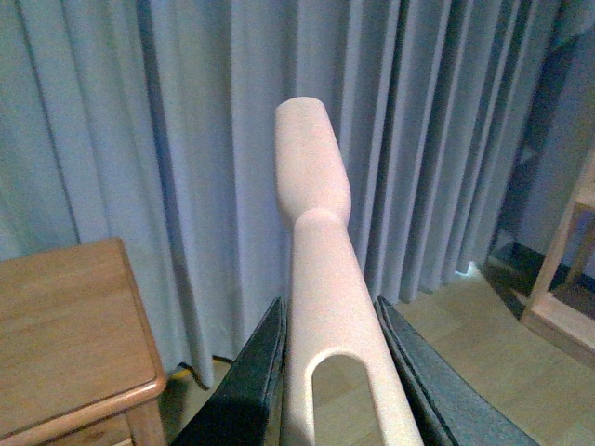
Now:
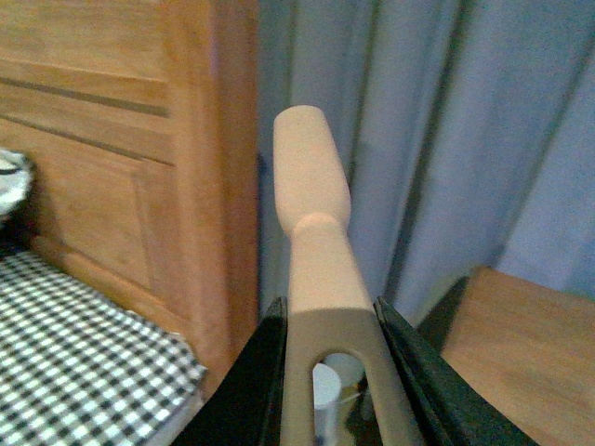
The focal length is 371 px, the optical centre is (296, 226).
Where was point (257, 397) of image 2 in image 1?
on the gripper
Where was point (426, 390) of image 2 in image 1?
on the gripper
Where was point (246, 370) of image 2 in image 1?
on the gripper
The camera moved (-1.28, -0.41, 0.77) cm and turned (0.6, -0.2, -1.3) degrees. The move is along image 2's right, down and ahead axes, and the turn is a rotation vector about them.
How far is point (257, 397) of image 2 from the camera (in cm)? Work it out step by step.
Match in image 1: it moves with the camera, so can't triangulate
Depth ≈ 6.7 cm
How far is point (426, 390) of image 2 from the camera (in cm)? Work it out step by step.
Match in image 1: it moves with the camera, so can't triangulate
Depth ≈ 6.9 cm
